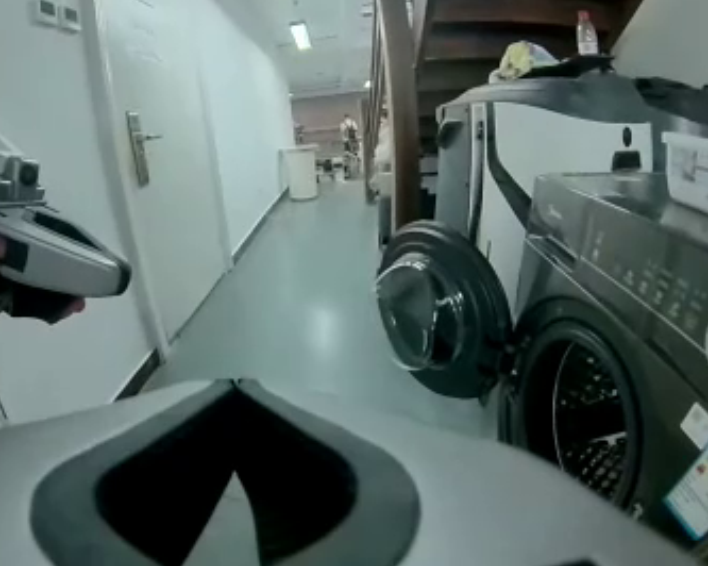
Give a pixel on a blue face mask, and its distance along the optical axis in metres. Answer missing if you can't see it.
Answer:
missing
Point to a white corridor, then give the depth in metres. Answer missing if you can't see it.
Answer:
273,260, 2.49 m
